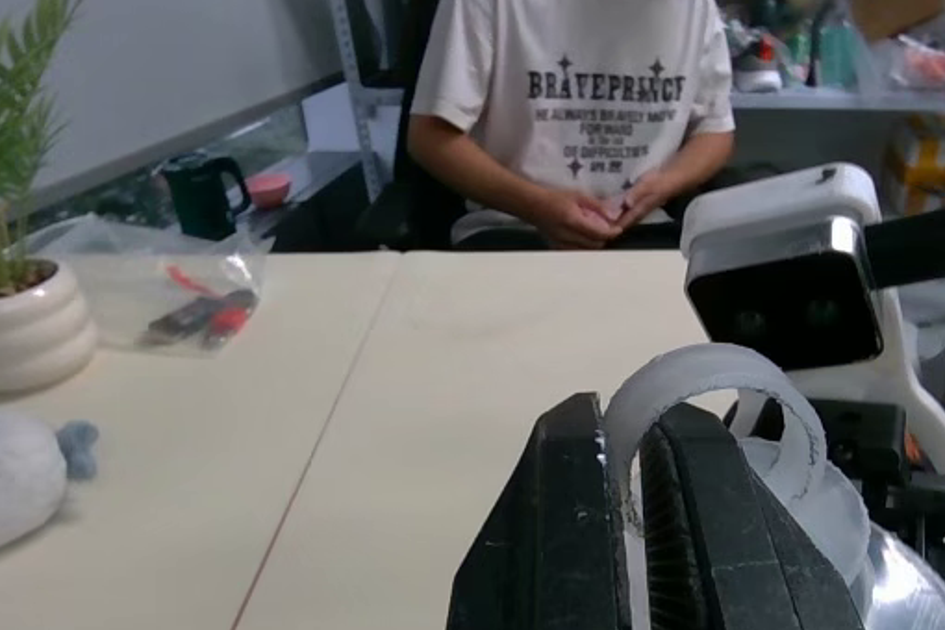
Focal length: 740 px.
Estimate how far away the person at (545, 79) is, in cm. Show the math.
Real span ≈ 45.8 cm
Endpoints: (417, 76), (730, 84)
Span in the image = √((730 - 417)² + (84 - 76)²) = 313 px
Depth = focal length × real span / span in the image = 740 × 45.8 / 313 = 108.3 cm
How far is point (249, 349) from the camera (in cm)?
57.3
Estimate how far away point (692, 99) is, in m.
1.064
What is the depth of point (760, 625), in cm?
6.1
